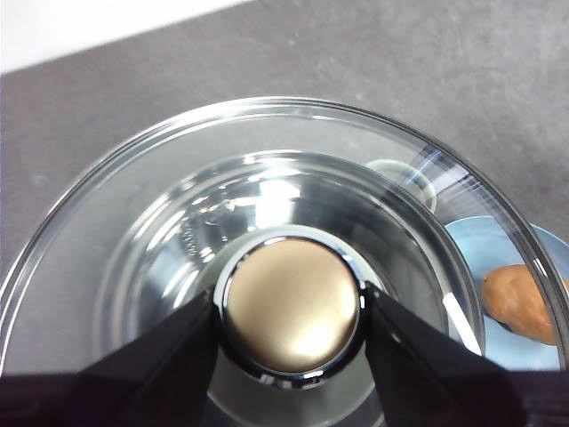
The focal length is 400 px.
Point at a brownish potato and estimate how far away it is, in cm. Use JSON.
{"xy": [512, 298], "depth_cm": 37.2}
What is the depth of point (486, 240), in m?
0.442
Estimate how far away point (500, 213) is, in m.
0.170
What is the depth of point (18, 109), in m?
0.516
